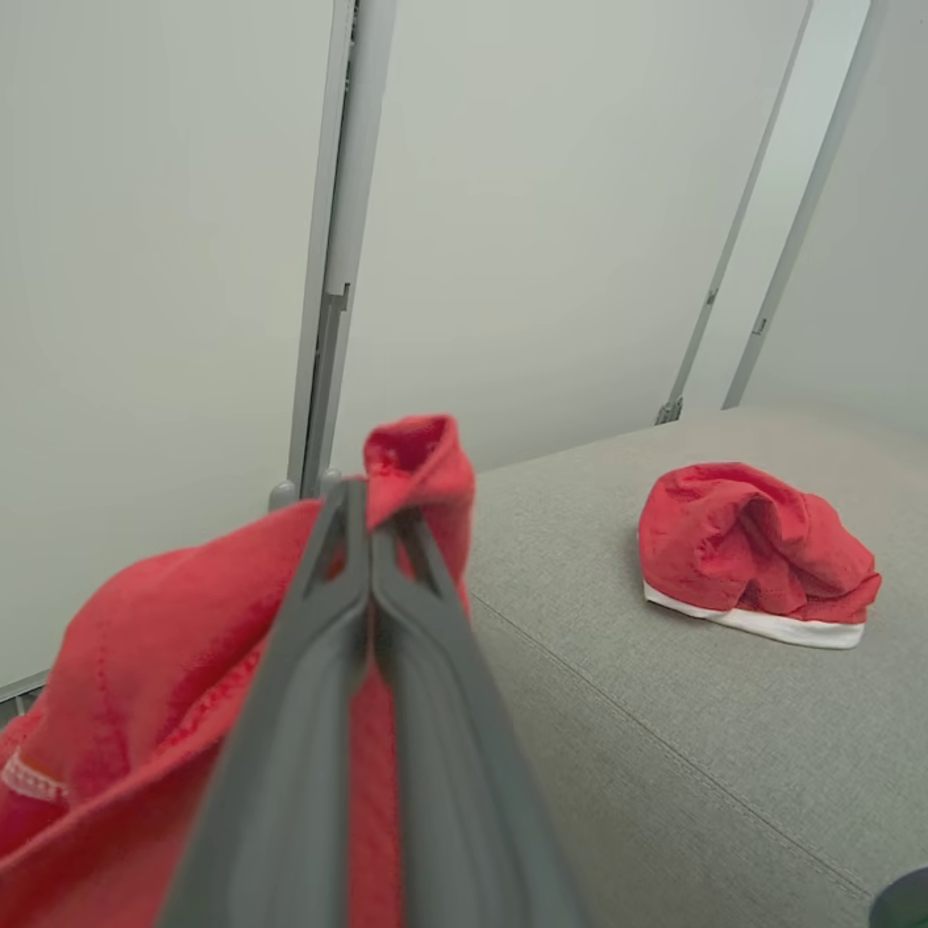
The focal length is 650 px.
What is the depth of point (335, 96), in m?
0.675
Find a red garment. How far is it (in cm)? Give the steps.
Location: (752, 561)
Opposite edges: (738, 626), (780, 481)
Apparent size = √((780 − 738)² + (626 − 481)²) = 151 px
Physical size ≈ 11.9 cm
Depth = focal length × physical size ÷ apparent size = 650 × 11.9 ÷ 151 = 51.2 cm
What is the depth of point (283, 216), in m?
0.690
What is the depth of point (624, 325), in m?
1.277
